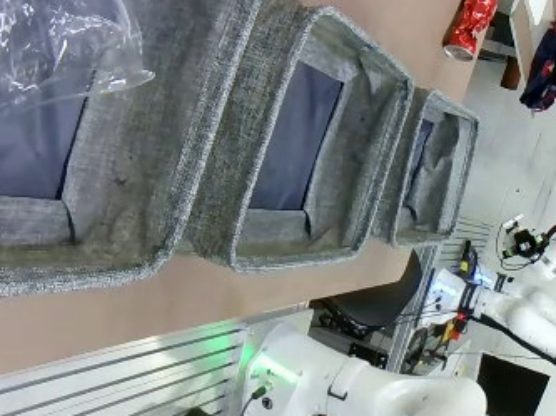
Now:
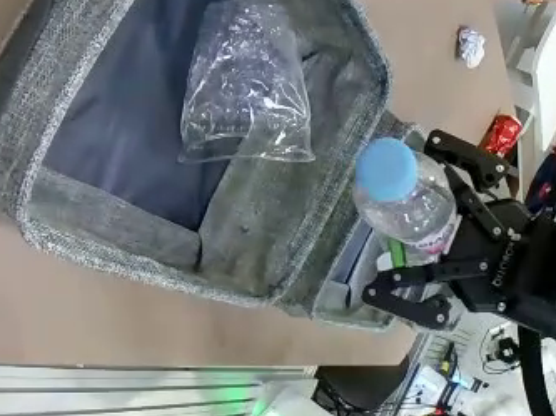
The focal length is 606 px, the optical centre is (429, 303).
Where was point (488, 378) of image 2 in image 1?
[511, 273]
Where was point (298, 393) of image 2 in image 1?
[292, 328]
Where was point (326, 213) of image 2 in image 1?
[206, 141]
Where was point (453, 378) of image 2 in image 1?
[473, 277]
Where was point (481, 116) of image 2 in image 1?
out of view
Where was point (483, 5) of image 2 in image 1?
out of view
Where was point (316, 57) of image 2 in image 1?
out of view
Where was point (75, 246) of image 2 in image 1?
out of view
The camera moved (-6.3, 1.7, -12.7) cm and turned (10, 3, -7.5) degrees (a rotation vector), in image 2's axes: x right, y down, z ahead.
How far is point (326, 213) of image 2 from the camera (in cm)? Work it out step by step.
In image 1: (206, 141)
Lens distortion: too large to triangulate
Depth ≈ 48.3 cm
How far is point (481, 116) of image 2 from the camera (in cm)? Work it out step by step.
In image 1: out of view, so can't triangulate
Depth ≈ 104.8 cm
